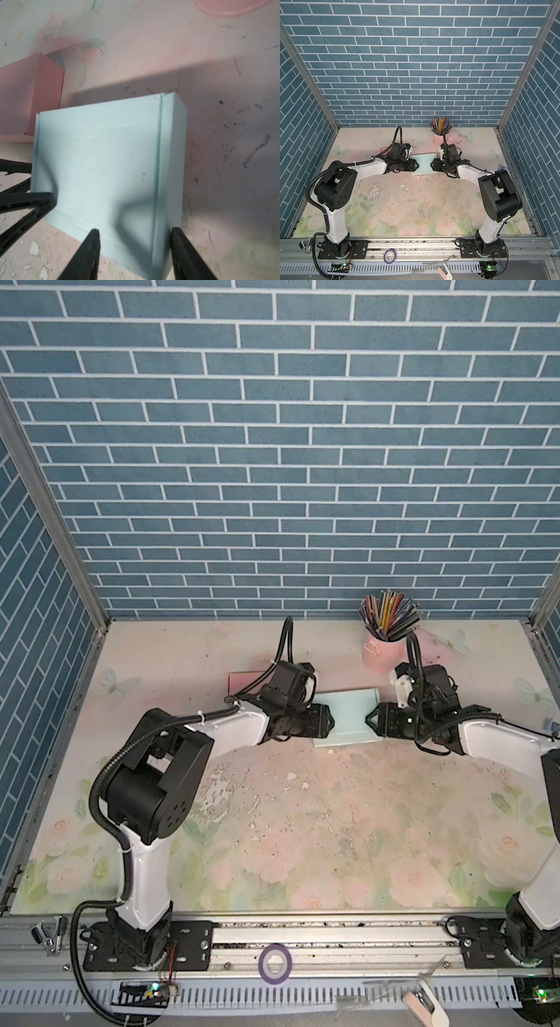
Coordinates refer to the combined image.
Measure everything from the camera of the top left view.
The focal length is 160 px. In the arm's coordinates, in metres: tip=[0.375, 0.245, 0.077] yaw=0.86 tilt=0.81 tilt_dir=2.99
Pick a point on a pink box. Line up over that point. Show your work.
Pink box: at (14, 109)
Where the gripper would land: (132, 235)
Gap right in the image ~ -0.189 m
Gap up in the image ~ 0.121 m
Image right, in the arm's axes = (cos(yaw), sin(yaw)) = (cos(0.86), sin(0.86)) = (0.652, 0.758)
Image up, in the arm's axes = (-sin(yaw), cos(yaw)) = (-0.758, 0.652)
Move = gap right * image right + gap up * image up = -0.189 * (0.652, 0.758) + 0.121 * (-0.758, 0.652) = (-0.215, -0.064) m
Target = tip + move = (0.375, 0.245) + (-0.215, -0.064) = (0.160, 0.181) m
Length of the move = sqrt((-0.215)**2 + (-0.064)**2) = 0.224 m
Lined up already (within 0.02 m)? 0.224 >= 0.02, so no
